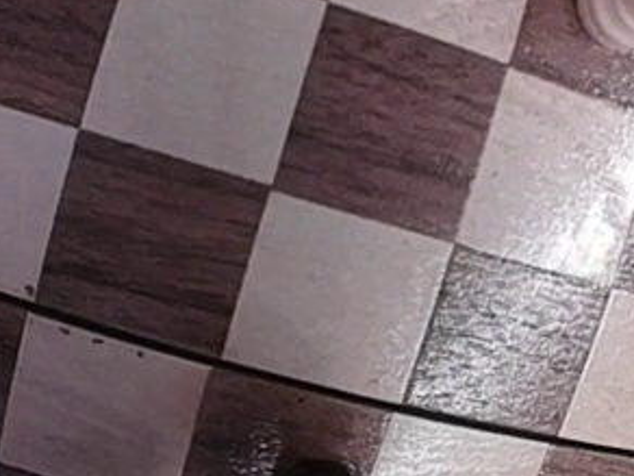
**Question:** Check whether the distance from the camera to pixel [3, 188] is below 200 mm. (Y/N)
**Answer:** Y

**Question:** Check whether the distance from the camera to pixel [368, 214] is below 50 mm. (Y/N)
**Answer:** N

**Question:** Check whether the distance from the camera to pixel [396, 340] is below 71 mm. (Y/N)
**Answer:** N

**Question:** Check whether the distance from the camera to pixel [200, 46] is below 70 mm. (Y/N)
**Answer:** N

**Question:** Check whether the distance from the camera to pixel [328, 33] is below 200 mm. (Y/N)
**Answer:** Y

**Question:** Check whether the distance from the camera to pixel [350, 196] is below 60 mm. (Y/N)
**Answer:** N

